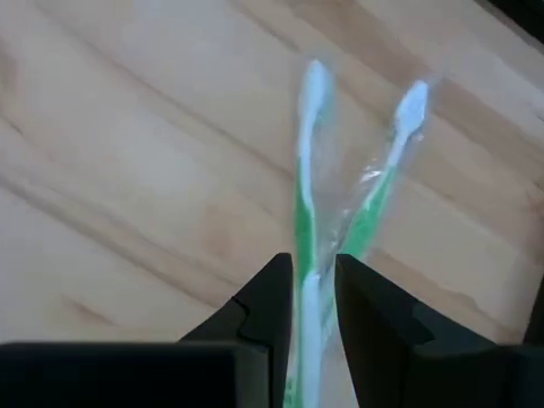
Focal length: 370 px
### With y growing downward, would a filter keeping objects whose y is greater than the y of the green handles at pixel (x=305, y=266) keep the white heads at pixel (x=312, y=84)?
no

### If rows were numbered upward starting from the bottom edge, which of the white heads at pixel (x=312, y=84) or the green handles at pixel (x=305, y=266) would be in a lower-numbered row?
the green handles

